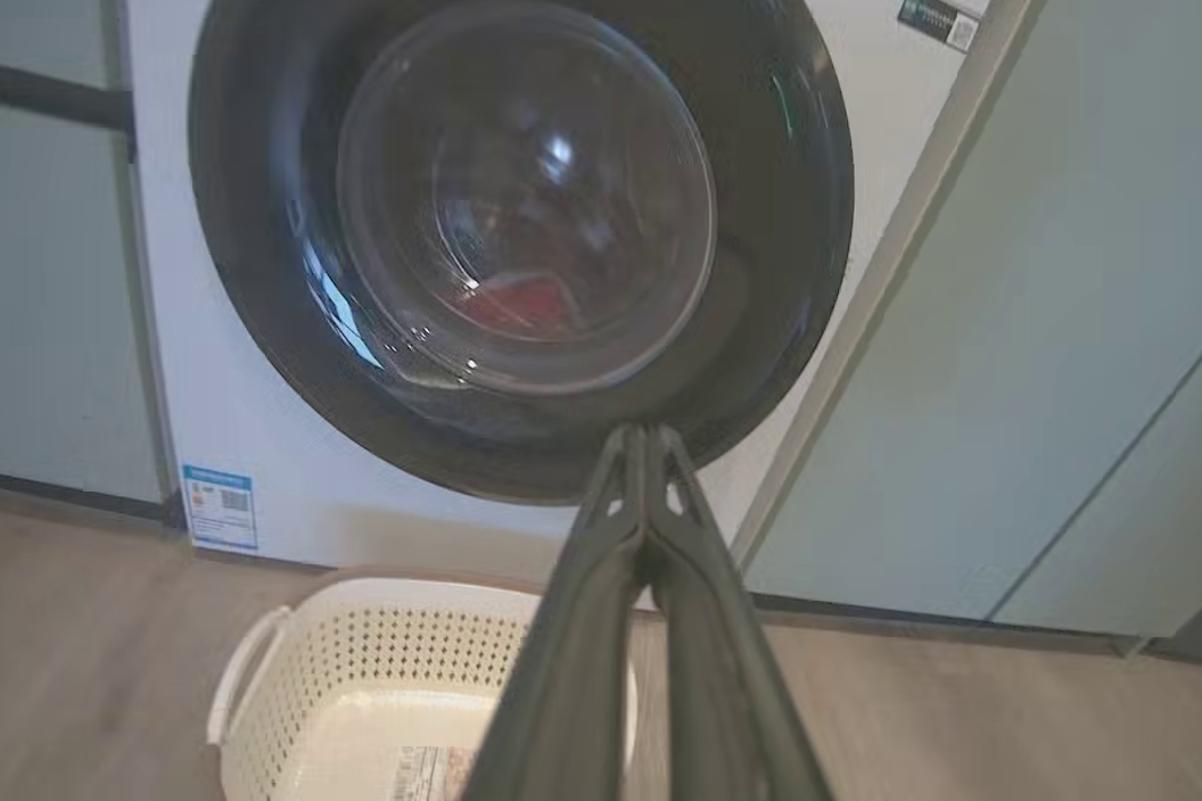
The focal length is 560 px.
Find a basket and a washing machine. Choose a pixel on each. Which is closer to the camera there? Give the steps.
Basket: pixel (354, 723), depth ≈ 54.3 cm
Washing machine: pixel (536, 205), depth ≈ 48.7 cm
Comparison: 48.7 < 54.3
Closer to the camera: washing machine
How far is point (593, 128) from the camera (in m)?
0.451
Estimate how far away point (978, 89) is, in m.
0.451
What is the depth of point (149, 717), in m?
0.500
